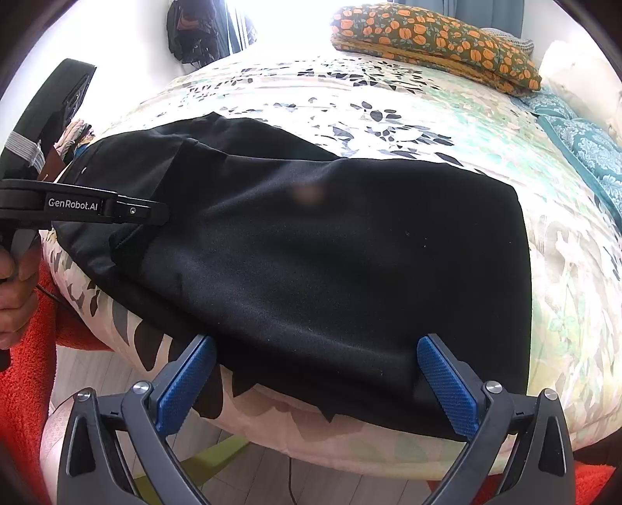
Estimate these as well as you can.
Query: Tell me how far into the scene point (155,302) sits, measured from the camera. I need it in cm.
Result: About 13 centimeters
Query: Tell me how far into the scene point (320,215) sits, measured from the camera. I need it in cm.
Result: About 14 centimeters
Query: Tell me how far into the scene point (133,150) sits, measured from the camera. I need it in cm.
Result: About 22 centimeters
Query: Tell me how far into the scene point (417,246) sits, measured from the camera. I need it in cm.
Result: About 13 centimeters
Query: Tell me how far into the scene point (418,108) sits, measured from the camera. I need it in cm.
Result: About 33 centimeters
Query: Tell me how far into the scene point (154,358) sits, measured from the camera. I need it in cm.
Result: About 13 centimeters
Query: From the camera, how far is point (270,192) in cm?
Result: About 15 centimeters
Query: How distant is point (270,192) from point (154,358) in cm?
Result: About 14 centimeters
